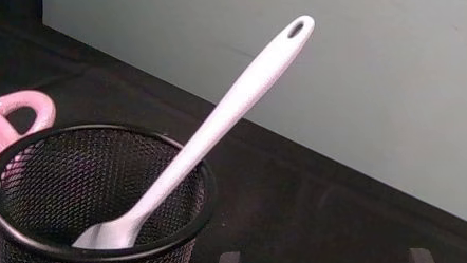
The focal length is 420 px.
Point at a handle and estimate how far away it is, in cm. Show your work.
Pixel: (269, 64)
Opposite edges: (134, 219), (311, 18)
Apparent span = sqrt((311 - 134)^2 + (219 - 18)^2) = 268 px
Actual span: about 12.9 cm
Depth = focal length * actual span / apparent span = 420 * 12.9 / 268 = 20.2 cm
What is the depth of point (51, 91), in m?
0.389
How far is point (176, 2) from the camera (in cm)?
76.6
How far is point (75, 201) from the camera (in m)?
0.213
